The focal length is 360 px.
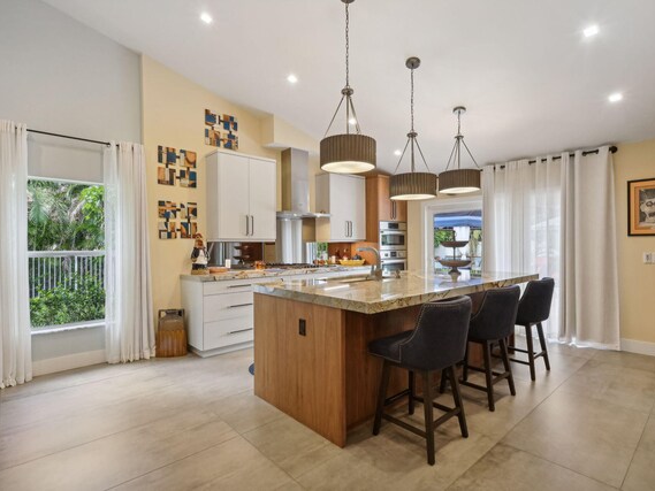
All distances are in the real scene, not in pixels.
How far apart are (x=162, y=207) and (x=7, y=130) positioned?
1500 millimetres

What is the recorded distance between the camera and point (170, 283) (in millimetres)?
4375

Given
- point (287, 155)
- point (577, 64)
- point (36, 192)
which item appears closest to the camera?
point (577, 64)

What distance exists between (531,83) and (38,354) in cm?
544

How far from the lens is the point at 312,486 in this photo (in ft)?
6.07

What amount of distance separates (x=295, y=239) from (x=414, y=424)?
11.7ft

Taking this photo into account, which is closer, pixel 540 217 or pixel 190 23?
pixel 190 23

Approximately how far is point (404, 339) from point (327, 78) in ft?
9.81

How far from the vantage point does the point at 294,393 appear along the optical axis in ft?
8.38

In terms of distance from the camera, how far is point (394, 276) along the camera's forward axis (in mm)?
3434

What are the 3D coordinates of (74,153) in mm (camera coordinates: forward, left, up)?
(3788, 2630, 957)

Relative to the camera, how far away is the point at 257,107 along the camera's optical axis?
16.2 ft

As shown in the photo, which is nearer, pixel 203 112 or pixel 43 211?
pixel 43 211

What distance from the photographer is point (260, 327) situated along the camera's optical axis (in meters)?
2.85

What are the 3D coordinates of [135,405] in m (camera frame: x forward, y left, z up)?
(2.83, 1.49, -1.24)

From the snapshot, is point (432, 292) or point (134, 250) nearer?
point (432, 292)

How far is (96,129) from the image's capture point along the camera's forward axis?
12.8ft

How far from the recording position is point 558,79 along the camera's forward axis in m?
3.26

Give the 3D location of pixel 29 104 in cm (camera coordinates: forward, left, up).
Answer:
(353, 288, 137)

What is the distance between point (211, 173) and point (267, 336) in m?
2.62

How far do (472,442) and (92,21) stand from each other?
5.13 m

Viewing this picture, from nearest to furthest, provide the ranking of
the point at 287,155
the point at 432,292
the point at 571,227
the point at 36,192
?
the point at 432,292
the point at 36,192
the point at 571,227
the point at 287,155

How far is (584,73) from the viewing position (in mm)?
3136
